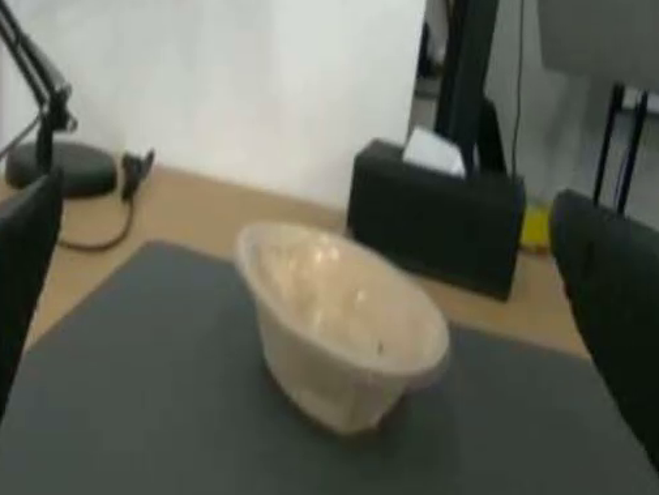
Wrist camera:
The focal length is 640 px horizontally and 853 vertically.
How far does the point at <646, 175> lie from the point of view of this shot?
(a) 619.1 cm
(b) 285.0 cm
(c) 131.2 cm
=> b
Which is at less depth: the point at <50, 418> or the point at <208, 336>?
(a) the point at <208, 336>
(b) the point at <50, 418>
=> b
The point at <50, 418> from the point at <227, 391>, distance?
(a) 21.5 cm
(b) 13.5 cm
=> b
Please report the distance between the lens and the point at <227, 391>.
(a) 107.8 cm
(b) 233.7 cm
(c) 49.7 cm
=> c
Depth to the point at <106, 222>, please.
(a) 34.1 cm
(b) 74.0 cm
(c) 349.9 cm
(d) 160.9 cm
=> b
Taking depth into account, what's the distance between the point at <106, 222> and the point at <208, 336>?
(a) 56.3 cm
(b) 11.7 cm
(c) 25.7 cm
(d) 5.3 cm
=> c
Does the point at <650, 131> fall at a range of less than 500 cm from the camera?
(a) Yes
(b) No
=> a
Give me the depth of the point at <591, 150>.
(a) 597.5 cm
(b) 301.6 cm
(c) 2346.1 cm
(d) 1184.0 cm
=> b
